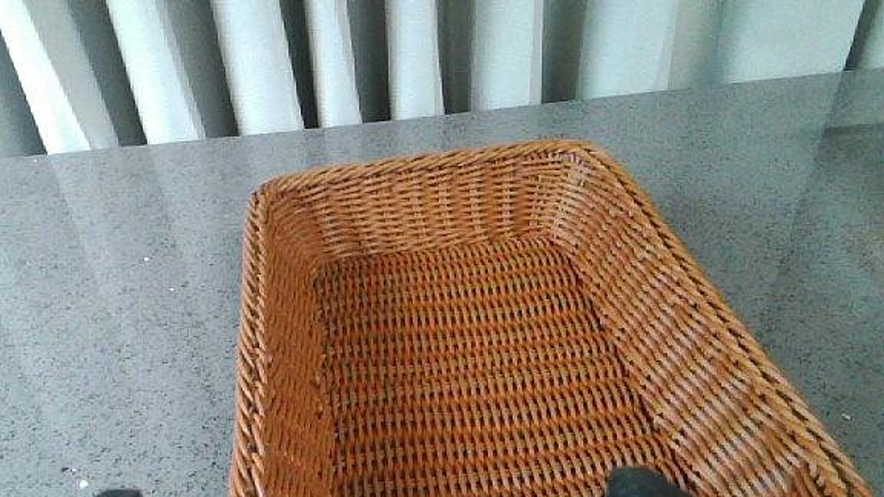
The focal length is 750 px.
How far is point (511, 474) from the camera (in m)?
0.367
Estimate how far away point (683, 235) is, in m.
0.538
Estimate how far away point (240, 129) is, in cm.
72.1
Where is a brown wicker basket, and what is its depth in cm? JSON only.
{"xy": [482, 329], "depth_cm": 45.3}
